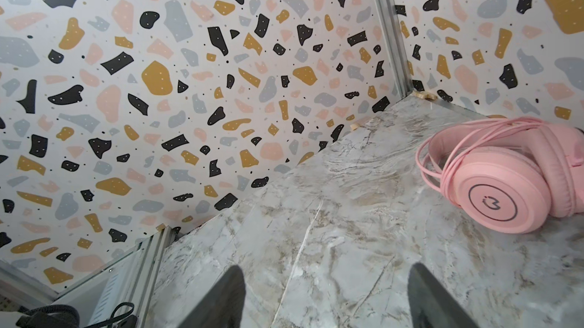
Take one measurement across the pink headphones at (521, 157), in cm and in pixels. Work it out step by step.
True span ≈ 14.4 cm
Opposite edges: (505, 232), (530, 117)
Apparent span = √((530 - 505)² + (232 - 117)²) = 118 px
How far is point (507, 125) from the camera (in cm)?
33.5
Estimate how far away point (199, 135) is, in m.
0.594
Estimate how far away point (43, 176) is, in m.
0.516
